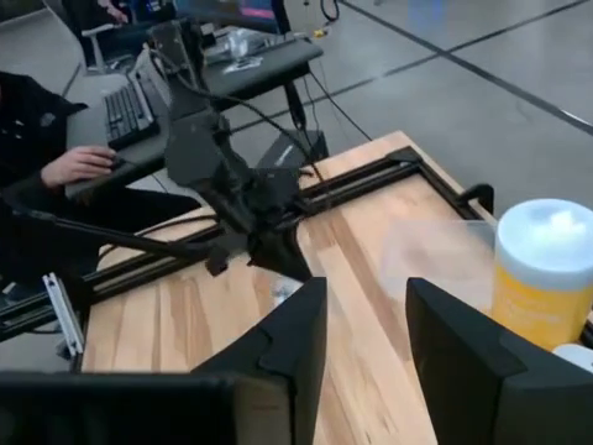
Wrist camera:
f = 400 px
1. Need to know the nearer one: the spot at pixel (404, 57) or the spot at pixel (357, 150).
the spot at pixel (357, 150)
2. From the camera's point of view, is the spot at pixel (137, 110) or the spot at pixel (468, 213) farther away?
the spot at pixel (137, 110)
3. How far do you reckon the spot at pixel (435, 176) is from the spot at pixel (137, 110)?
approximately 0.933 m
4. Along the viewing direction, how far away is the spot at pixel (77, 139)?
approximately 1.276 m
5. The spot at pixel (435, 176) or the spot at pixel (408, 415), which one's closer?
the spot at pixel (408, 415)
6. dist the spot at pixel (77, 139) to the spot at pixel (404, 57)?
approximately 2.817 m
